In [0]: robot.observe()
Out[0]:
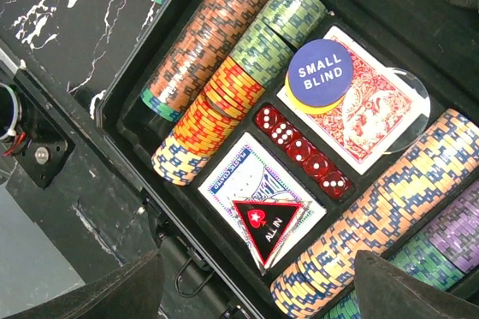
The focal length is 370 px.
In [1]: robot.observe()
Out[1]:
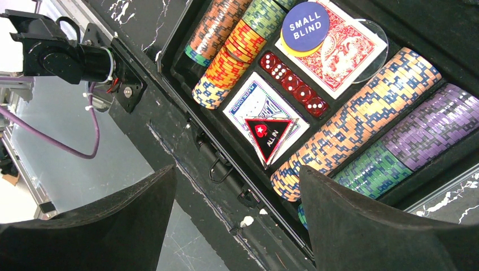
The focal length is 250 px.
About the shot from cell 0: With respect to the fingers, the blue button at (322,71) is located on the right.
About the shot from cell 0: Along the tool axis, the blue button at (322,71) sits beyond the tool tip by 6.4 inches.
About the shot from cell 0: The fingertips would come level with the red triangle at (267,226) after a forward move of 3.7 inches.
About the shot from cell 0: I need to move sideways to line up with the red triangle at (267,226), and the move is 0.3 inches to the right.
